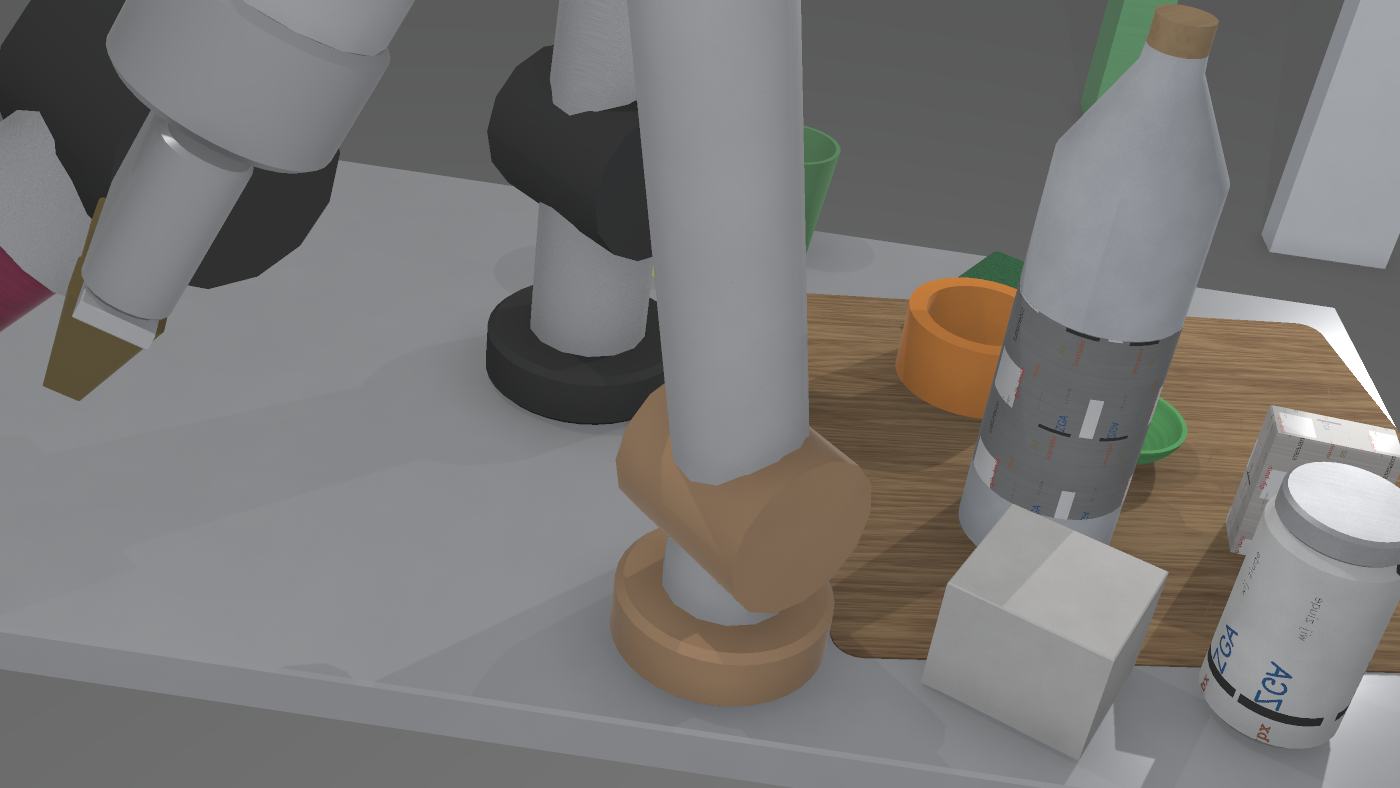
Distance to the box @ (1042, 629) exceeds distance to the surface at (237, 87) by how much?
About 12.3 in.
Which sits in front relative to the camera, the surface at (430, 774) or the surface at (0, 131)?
The surface at (0, 131).
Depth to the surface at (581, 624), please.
About 31.8 in.
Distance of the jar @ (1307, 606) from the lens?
About 29.1 in.
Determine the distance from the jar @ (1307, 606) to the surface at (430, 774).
About 55.0 in.
